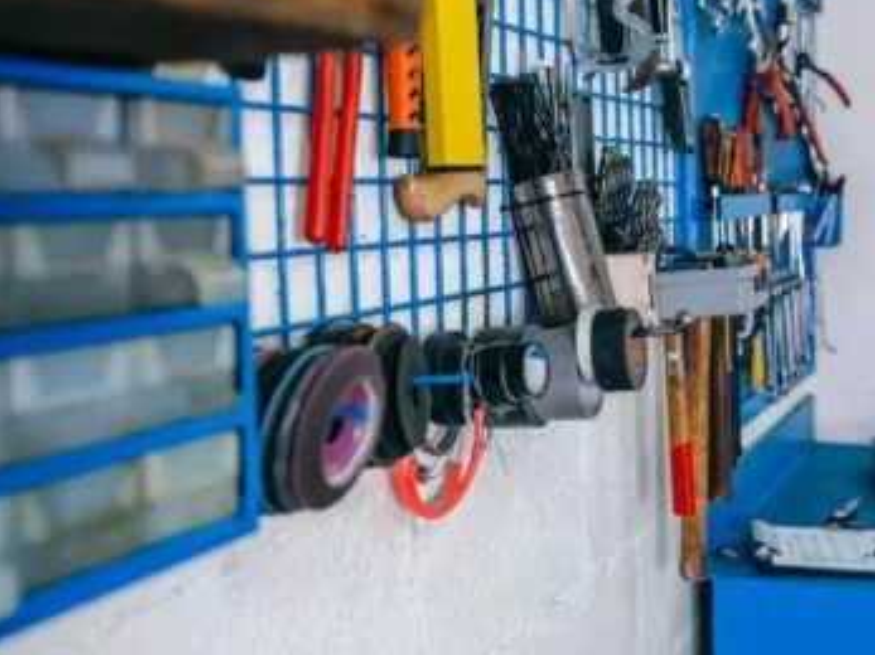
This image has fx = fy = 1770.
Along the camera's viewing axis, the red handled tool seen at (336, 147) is 1277 millimeters out.
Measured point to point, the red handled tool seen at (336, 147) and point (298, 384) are 215 millimeters apart.
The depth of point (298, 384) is 1139 millimeters.
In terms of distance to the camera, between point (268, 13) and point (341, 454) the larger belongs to point (341, 454).
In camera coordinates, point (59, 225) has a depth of 941 millimeters.
